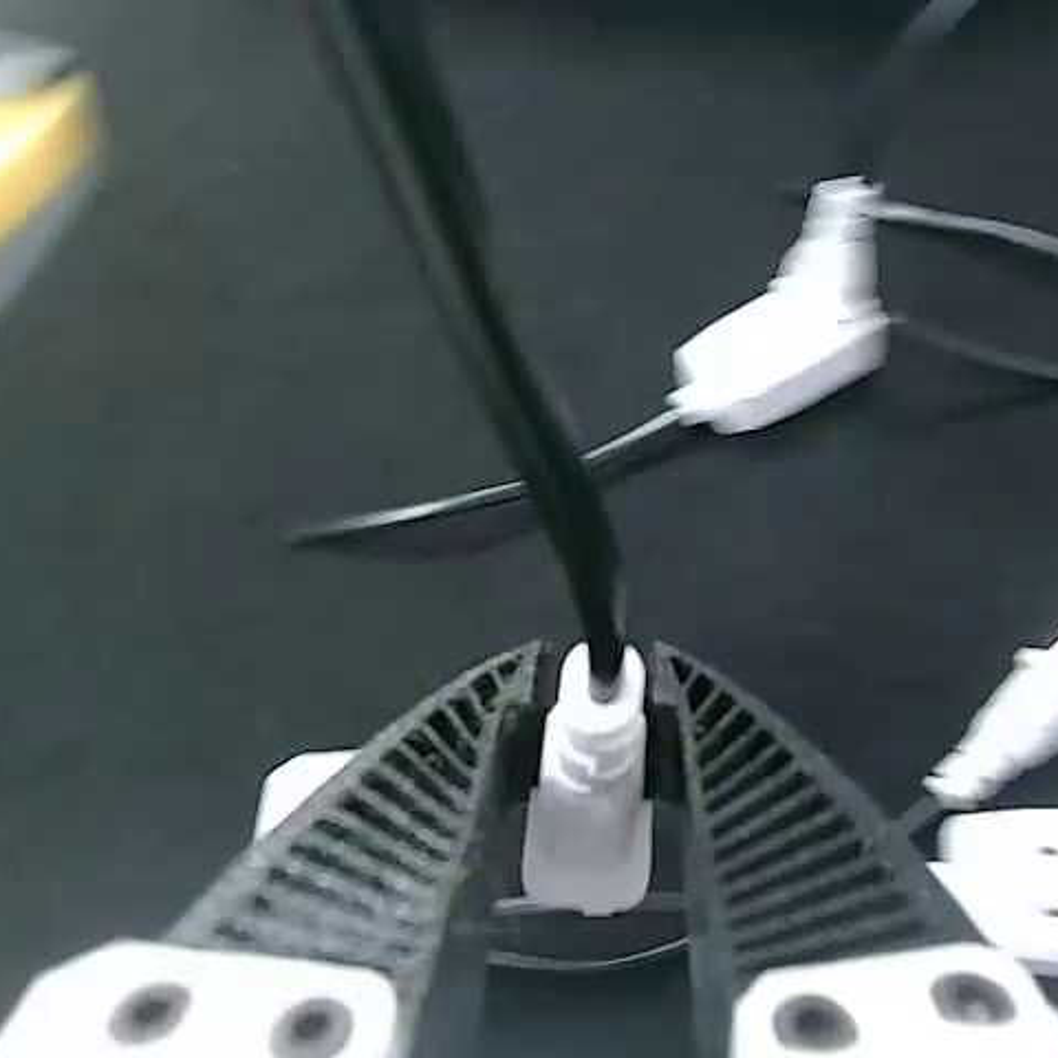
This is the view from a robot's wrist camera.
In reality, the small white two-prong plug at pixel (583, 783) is 13 mm wide.
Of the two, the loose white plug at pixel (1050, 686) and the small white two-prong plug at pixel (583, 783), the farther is the loose white plug.
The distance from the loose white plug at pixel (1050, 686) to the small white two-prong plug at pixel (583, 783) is 144 mm.
